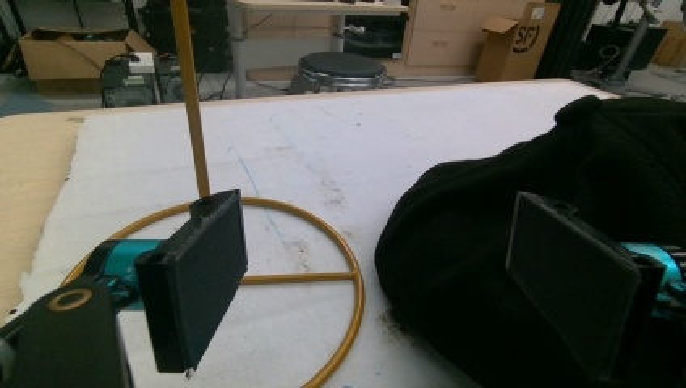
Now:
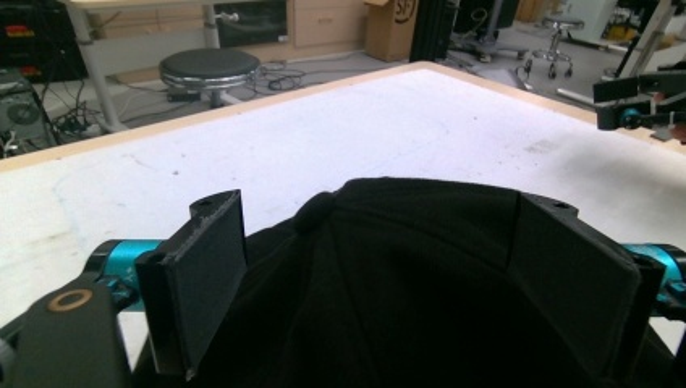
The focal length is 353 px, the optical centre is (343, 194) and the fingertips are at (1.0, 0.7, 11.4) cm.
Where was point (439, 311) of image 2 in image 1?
out of view
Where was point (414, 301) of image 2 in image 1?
out of view
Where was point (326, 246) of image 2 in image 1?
[603, 123]
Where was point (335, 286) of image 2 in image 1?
[625, 140]
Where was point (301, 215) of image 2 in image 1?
[567, 112]
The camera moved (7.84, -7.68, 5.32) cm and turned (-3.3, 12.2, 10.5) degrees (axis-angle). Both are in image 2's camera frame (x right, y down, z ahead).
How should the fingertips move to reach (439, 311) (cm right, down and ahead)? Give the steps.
In image 1: out of view, so can't triangulate
Depth by eye ≈ 10.3 cm
Right of the camera = (x - centre x) × depth / focal length = (439 - 343) × 10.3 / 353 = 2.8 cm
Down from the camera = (y - centre y) × depth / focal length = (311 - 194) × 10.3 / 353 = 3.4 cm
From the fingertips = (right, down, depth) - fingertips = (2.8, 3.4, 10.3) - (1.0, 0.7, 11.4) = (1.8, 2.7, -1.1) cm
Would closing now pinch that exact spot? no
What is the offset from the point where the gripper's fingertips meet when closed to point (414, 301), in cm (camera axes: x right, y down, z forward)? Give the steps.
In image 1: out of view, so can't triangulate
Depth by eye ≈ 10.2 cm
Right of the camera = (x - centre x) × depth / focal length = (414 - 343) × 10.2 / 353 = 2.1 cm
Down from the camera = (y - centre y) × depth / focal length = (301 - 194) × 10.2 / 353 = 3.1 cm
From the fingertips = (right, down, depth) - fingertips = (2.1, 3.1, 10.2) - (1.0, 0.7, 11.4) = (1.1, 2.4, -1.2) cm
Would closing now pinch that exact spot? no
